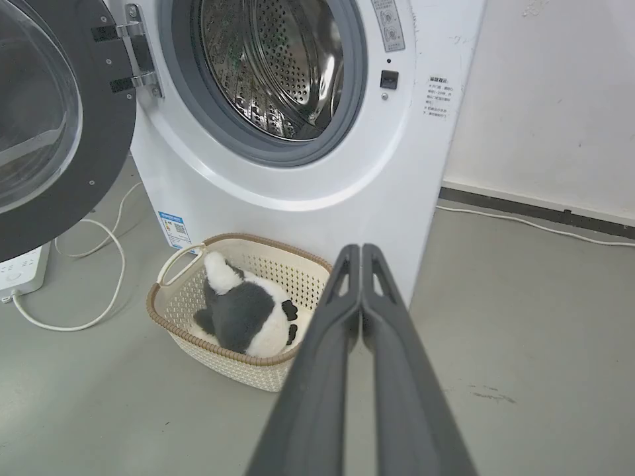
What is the distance between the camera and the point at [291, 186]?
a: 36.0 centimetres b: 59.4 centimetres c: 161.1 centimetres d: 97.8 centimetres
-> b
I want to know how far the point at [629, 248] is from the point at [291, 186].
a: 156.8 centimetres b: 246.0 centimetres c: 100.0 centimetres
-> c
Of the point at [357, 145] and the point at [245, 221], which lies nearer to the camera?
a: the point at [245, 221] b: the point at [357, 145]
-> b
